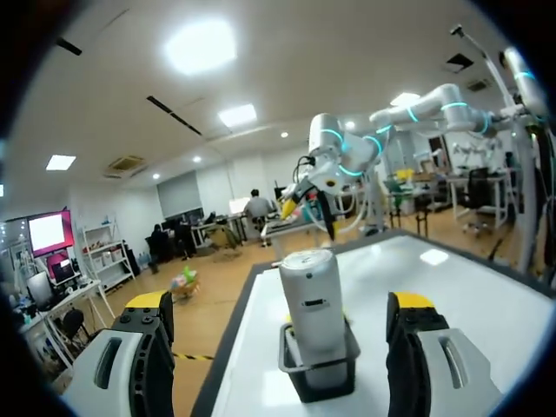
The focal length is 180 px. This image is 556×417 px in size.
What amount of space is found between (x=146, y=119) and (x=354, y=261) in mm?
2989

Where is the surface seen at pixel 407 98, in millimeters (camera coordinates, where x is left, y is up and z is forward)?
(-2788, 2616, 2791)

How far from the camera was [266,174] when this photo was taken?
496.1cm

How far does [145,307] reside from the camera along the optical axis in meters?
0.061

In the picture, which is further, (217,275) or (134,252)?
(134,252)

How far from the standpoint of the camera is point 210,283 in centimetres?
251.8

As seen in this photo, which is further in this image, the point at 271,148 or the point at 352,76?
the point at 271,148

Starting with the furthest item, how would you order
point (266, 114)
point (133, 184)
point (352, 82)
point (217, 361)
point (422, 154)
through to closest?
point (133, 184) → point (422, 154) → point (266, 114) → point (352, 82) → point (217, 361)

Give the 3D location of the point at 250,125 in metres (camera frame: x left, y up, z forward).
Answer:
(0.662, 1.860, 3.462)

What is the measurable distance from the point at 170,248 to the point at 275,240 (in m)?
4.370

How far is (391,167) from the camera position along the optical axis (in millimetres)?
4328

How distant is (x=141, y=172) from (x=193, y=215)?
2000mm

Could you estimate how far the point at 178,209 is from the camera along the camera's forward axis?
16.050ft

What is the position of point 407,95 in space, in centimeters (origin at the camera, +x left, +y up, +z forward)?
(-271.1, 260.0, 268.3)

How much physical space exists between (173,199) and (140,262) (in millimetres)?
2148

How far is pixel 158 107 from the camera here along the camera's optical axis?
1.734 meters

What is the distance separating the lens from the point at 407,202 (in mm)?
3385

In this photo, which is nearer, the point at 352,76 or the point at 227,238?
the point at 352,76

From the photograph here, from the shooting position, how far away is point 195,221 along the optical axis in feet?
16.219

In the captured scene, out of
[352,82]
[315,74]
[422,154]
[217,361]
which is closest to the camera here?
[217,361]

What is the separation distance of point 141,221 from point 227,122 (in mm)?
3776

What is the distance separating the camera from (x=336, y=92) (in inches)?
104.90

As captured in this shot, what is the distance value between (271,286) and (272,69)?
2431 millimetres
